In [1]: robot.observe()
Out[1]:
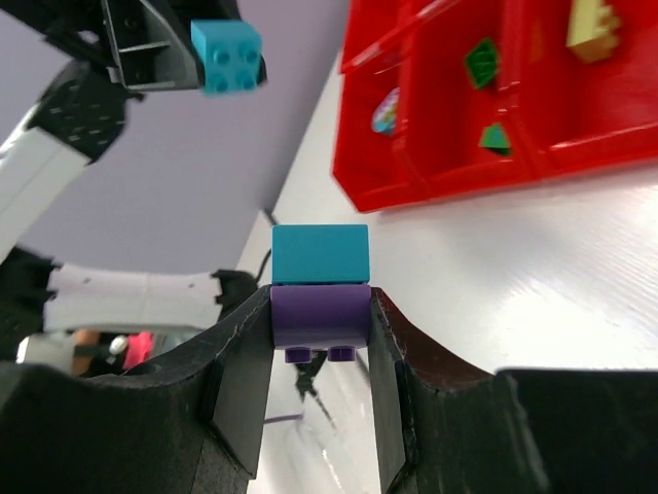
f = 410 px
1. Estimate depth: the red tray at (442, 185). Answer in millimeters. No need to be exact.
Approximately 396 millimetres.
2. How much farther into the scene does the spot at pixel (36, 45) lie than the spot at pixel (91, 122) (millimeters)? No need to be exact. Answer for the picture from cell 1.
Approximately 238 millimetres.
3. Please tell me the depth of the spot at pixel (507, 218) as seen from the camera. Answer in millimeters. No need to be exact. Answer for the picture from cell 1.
Approximately 376 millimetres.
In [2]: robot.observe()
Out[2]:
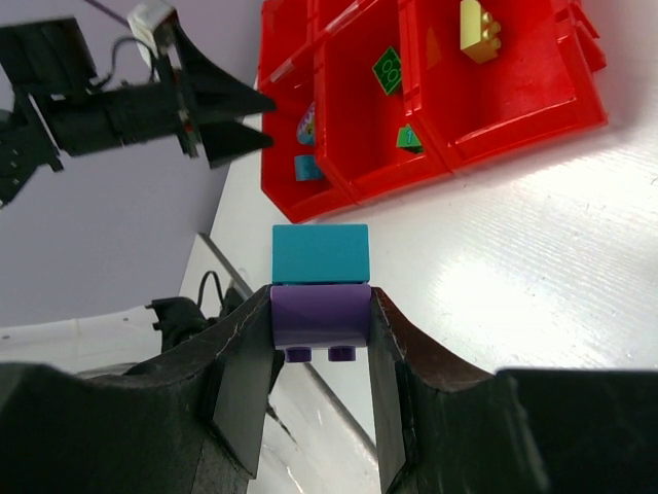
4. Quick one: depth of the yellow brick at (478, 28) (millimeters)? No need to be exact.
Approximately 337 millimetres.
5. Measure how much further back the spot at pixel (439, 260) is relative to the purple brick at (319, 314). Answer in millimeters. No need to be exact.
Approximately 257 millimetres.
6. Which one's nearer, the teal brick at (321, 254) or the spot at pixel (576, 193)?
The teal brick at (321, 254).
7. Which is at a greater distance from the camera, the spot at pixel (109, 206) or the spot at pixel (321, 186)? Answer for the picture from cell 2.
The spot at pixel (109, 206).
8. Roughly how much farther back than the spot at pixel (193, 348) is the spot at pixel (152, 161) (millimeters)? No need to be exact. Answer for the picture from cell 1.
Approximately 631 millimetres.
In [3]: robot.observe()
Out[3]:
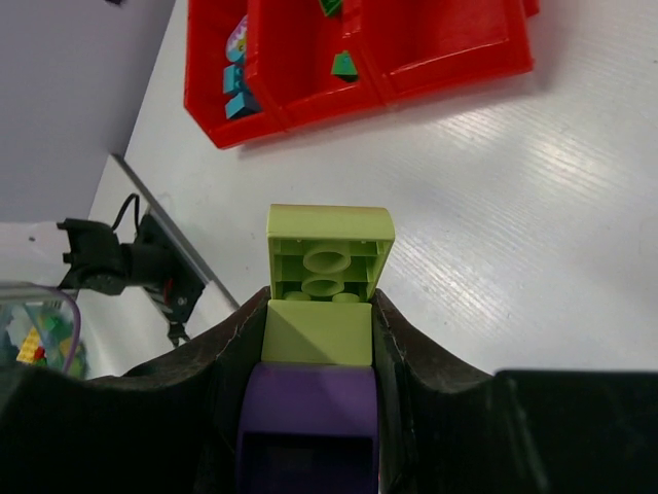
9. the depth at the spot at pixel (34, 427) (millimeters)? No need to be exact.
Approximately 34 millimetres.
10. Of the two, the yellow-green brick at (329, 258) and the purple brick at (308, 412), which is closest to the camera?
The purple brick.
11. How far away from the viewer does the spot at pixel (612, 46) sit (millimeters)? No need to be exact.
Approximately 271 millimetres.
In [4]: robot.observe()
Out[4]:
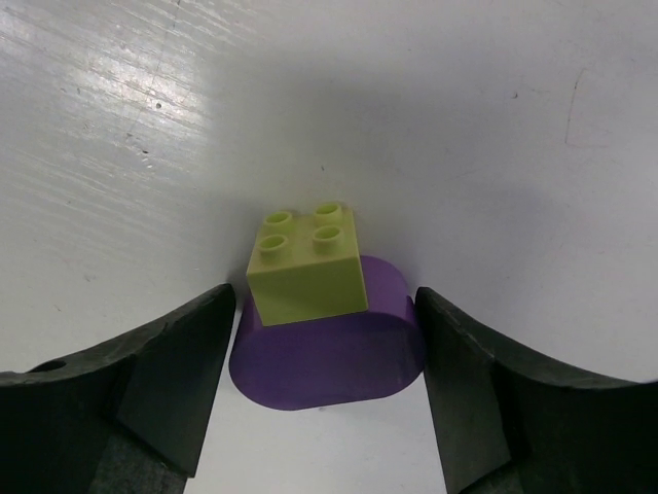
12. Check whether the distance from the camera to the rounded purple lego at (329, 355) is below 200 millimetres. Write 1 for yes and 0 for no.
1
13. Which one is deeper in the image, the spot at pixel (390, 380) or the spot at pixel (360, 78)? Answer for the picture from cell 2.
The spot at pixel (360, 78).
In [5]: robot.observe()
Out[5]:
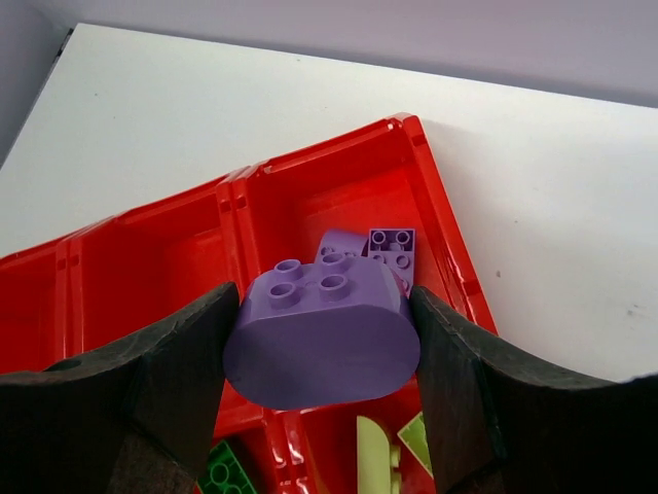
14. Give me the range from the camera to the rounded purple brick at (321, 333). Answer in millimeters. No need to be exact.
Approximately 118 millimetres.
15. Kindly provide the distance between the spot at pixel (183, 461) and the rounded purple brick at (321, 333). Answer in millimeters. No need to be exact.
Approximately 47 millimetres.
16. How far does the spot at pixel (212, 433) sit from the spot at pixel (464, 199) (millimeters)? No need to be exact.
Approximately 233 millimetres.
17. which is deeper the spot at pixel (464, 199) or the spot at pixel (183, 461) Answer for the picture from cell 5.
The spot at pixel (464, 199).
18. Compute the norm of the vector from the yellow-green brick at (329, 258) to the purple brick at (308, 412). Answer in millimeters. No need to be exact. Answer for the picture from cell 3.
Approximately 42 millimetres.
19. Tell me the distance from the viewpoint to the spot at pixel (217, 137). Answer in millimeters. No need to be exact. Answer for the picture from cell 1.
Approximately 742 millimetres.
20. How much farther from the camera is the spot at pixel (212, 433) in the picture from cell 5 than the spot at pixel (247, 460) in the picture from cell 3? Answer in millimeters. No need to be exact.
28 millimetres.
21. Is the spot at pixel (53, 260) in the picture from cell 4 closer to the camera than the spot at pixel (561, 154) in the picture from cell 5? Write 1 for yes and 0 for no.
1
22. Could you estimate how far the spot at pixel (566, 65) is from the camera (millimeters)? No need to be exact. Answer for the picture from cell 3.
Approximately 287 millimetres.
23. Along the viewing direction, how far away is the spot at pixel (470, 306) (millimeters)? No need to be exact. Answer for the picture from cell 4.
Approximately 158 millimetres.
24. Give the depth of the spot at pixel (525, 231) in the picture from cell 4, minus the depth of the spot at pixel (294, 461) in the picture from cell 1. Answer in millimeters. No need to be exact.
-469 millimetres.
